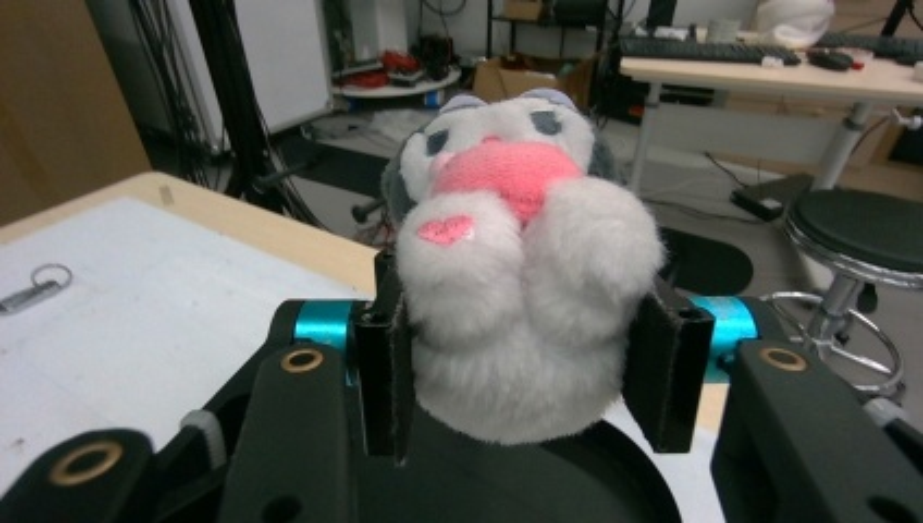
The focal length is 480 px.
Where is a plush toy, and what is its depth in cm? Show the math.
Pixel: (530, 249)
Edge pixels: (403, 284), (661, 243)
Size in the image = √((661 − 403)² + (284 − 243)²) = 261 px
Real size ≈ 4.3 cm
Distance from the camera = focal length × real size / size in the image = 480 × 4.3 / 261 = 7.9 cm
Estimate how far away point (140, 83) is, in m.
2.07
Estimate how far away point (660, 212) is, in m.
1.86
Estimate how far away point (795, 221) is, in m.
0.95
